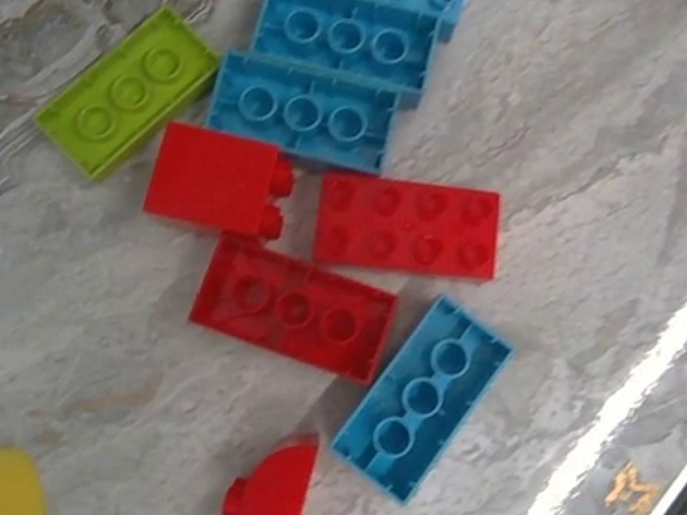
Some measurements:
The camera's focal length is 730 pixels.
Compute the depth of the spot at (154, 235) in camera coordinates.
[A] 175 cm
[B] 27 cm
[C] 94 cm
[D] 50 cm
B
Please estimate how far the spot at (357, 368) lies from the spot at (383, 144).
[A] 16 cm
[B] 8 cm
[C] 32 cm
B
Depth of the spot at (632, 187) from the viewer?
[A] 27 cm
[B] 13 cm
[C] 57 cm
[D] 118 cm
A
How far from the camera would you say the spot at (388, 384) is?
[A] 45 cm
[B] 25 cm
B
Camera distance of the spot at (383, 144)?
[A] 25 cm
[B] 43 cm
A
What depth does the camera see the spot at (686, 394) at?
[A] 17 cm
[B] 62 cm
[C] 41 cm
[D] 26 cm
D
